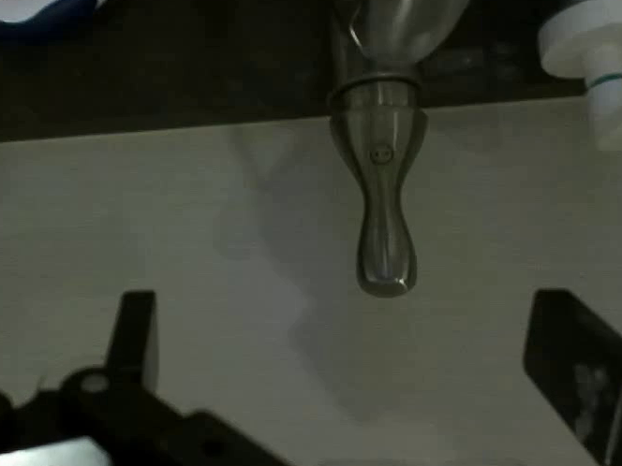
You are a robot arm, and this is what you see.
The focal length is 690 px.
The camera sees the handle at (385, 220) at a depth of 325 mm.
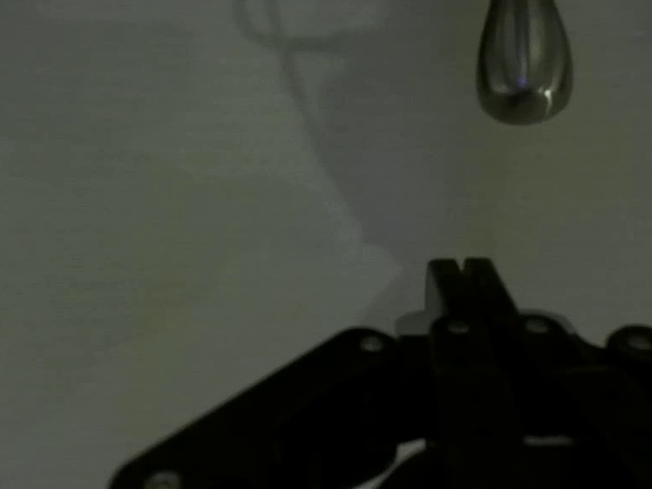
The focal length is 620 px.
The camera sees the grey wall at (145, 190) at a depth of 335 mm.
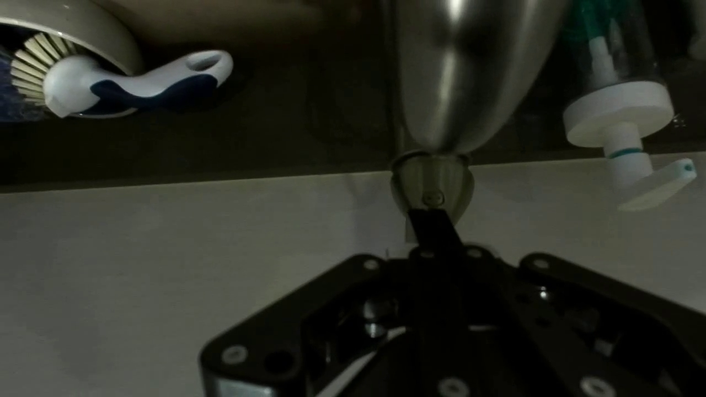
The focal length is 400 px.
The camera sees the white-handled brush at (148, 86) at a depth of 311 mm.
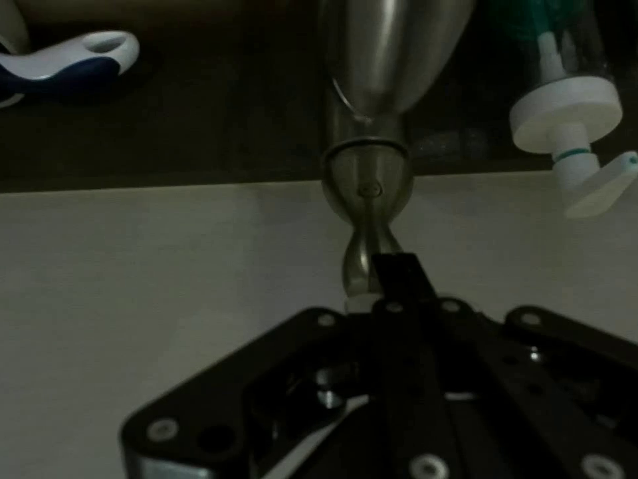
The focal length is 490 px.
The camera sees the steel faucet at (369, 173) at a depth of 243 mm.
